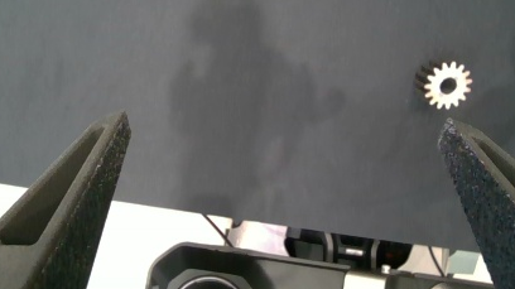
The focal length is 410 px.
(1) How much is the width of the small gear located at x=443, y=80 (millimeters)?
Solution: roughly 45 mm
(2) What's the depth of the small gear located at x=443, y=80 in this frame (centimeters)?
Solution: roughly 36.2 cm
